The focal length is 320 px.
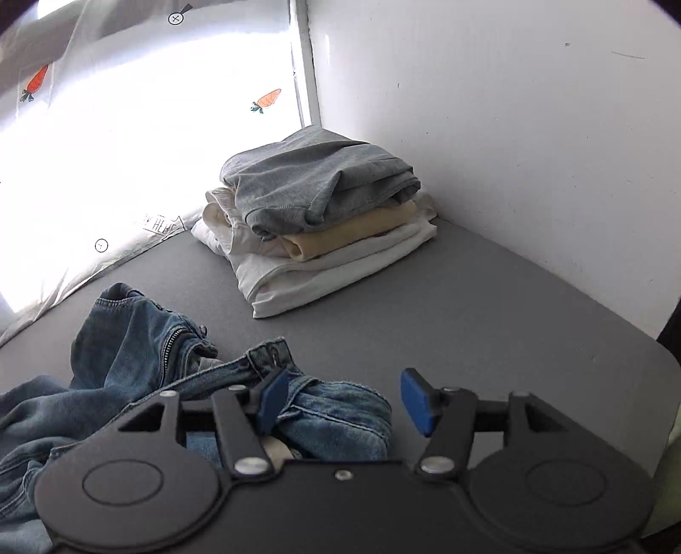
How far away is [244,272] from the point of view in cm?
35.8

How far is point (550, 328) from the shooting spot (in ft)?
0.95

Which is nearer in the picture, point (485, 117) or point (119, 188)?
point (485, 117)

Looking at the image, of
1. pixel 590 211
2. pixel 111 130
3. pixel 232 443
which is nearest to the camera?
pixel 232 443

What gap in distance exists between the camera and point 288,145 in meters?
0.46

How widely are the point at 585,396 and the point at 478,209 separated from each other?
0.968ft

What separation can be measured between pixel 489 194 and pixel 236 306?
0.36m

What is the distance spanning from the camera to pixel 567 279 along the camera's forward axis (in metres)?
0.34

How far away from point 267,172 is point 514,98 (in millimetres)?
312

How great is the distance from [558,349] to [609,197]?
0.18 meters

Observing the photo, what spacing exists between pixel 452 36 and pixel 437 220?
0.29 meters

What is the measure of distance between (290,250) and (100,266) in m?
0.44

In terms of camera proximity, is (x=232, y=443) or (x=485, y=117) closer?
(x=232, y=443)

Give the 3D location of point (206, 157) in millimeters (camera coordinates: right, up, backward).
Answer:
(-283, 277, -546)

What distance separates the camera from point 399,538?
0.127 feet

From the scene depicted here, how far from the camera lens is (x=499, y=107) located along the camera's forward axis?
1.002ft

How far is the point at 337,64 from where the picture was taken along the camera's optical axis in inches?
19.41

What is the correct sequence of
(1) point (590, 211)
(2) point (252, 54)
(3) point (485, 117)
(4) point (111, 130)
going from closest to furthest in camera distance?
(1) point (590, 211)
(3) point (485, 117)
(4) point (111, 130)
(2) point (252, 54)

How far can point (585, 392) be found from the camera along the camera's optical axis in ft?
0.74

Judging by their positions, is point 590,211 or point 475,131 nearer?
point 590,211

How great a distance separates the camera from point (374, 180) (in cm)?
35.4

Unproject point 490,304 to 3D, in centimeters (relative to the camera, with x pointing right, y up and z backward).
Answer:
(16.1, -0.9, -33.1)

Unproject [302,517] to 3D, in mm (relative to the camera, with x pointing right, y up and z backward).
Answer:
(-8, -37, -43)
